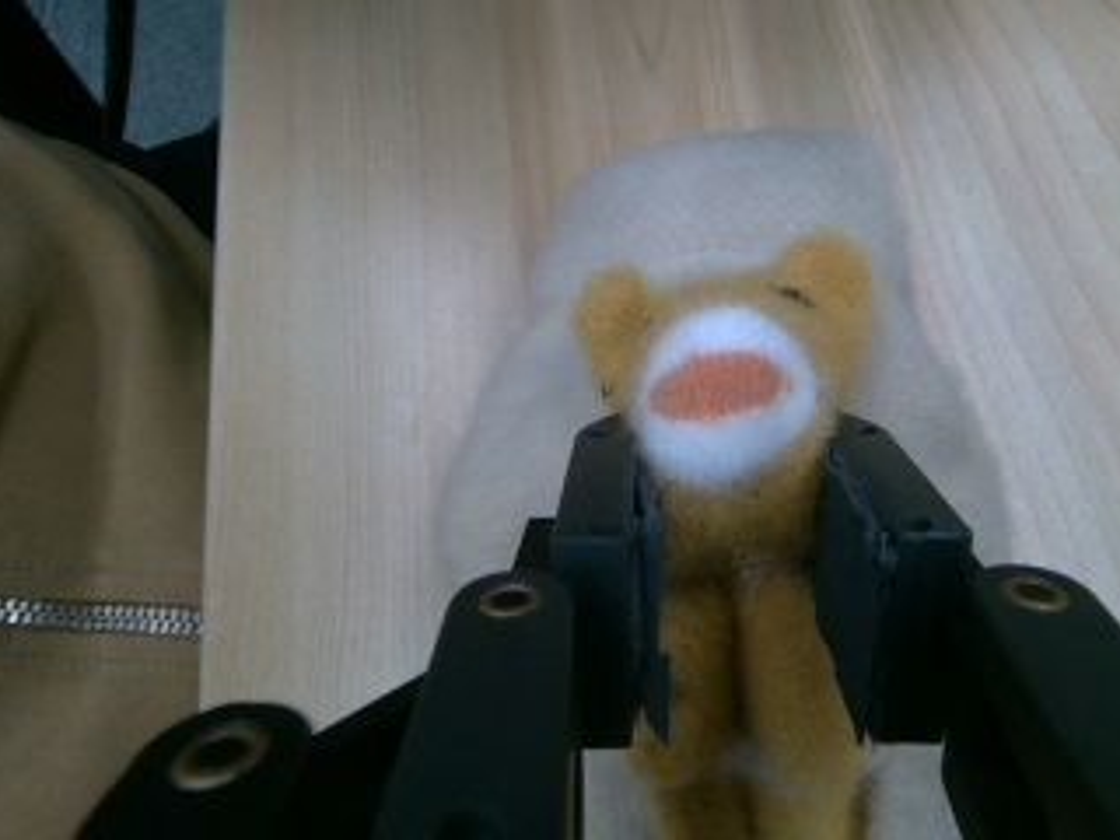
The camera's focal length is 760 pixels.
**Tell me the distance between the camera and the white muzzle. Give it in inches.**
3.1

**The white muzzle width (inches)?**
0.8

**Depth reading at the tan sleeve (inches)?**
7.6

